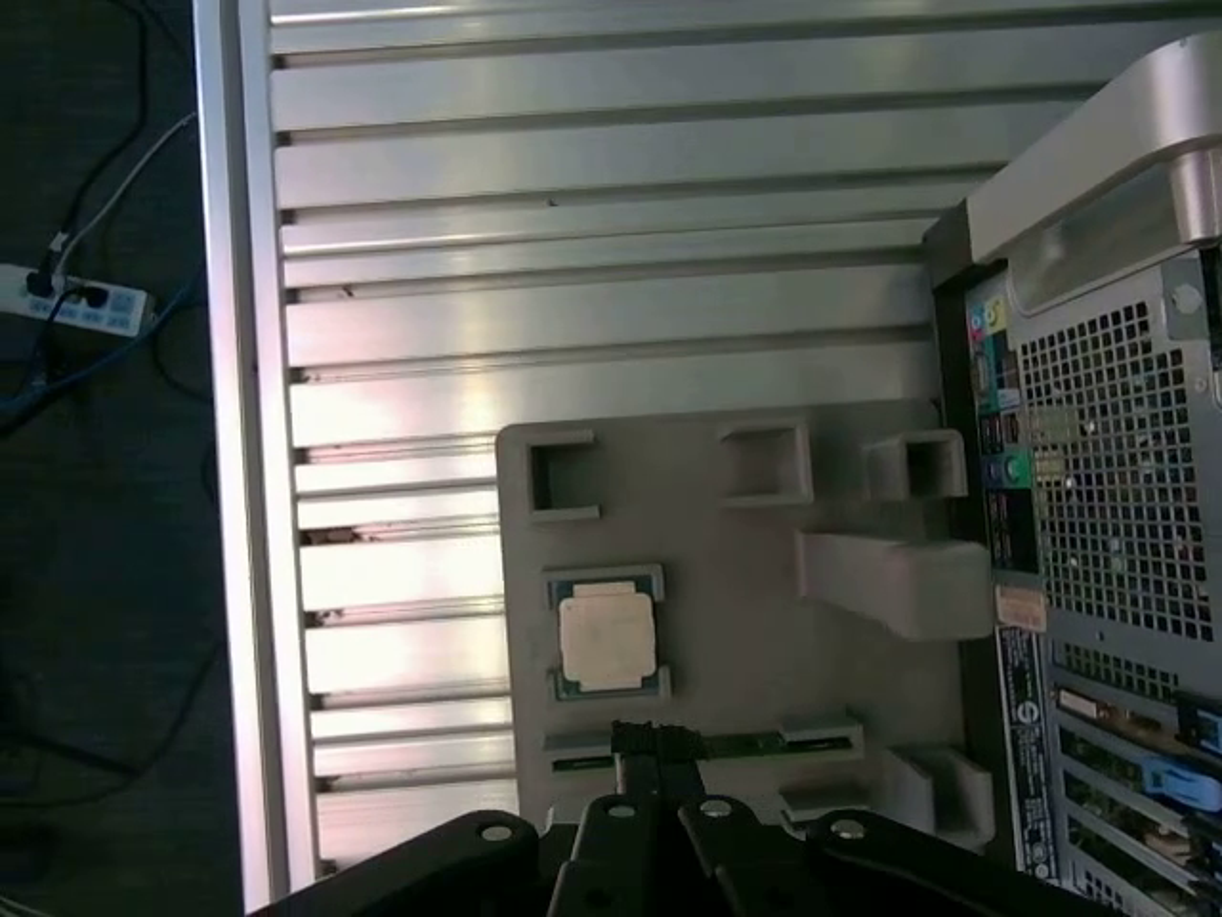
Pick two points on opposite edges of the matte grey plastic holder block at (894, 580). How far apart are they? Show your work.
Actual size ≈ 2.8 cm
Opposite edges: (892, 631), (897, 542)
Apparent size = √((897 − 892)² + (631 − 542)²) = 89 px
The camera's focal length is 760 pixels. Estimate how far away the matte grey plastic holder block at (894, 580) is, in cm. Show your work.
Distance from the camera = focal length × actual size / apparent size = 760 × 2.8 / 89 = 23.9 cm
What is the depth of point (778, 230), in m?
0.38
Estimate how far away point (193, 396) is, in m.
1.17
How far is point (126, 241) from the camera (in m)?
1.18
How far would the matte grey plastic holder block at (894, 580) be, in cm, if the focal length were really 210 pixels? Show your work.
Distance from the camera = focal length × actual size / apparent size = 210 × 2.8 / 89 = 6.6 cm
